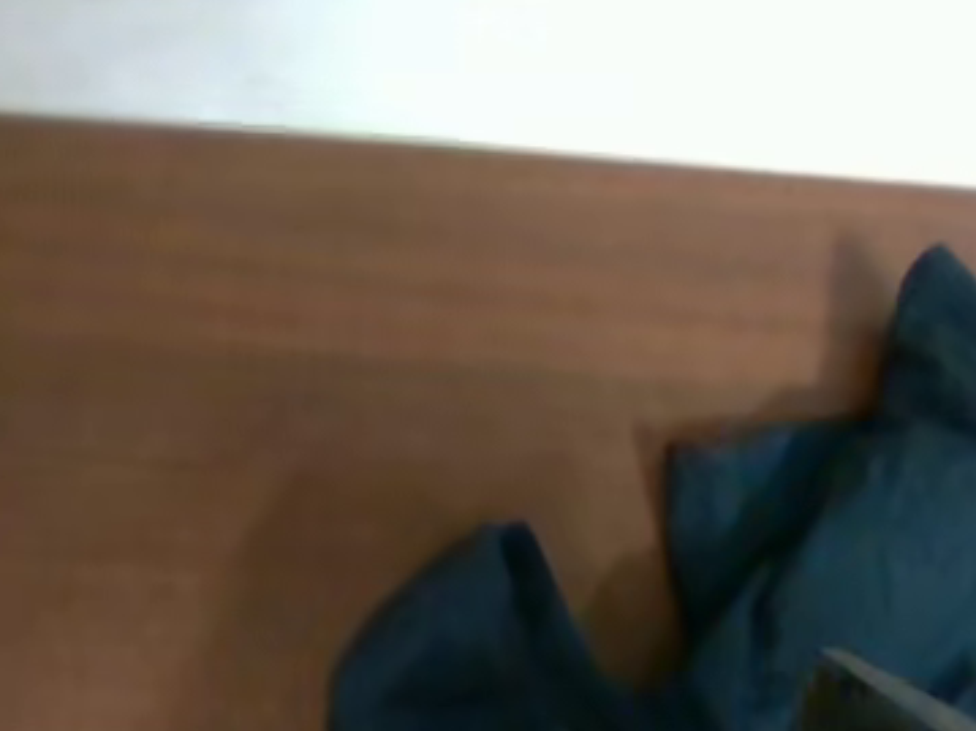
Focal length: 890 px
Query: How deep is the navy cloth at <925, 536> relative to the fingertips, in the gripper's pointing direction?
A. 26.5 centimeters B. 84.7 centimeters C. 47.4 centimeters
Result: A
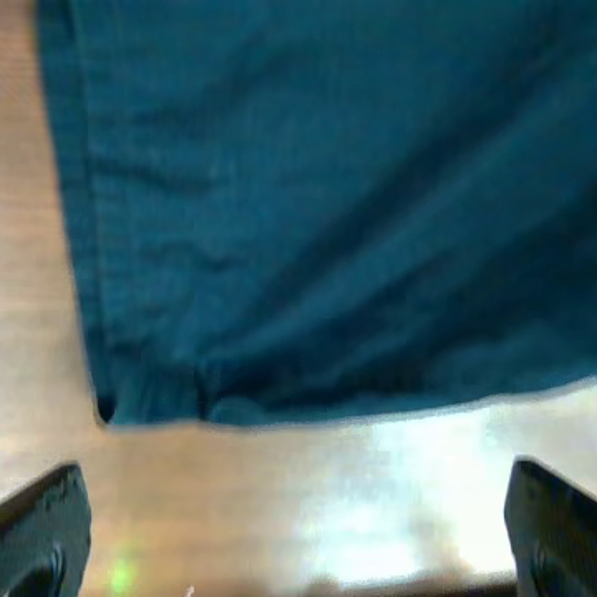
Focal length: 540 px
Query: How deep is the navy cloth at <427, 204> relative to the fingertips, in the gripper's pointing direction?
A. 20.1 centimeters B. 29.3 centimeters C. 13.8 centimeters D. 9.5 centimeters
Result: C
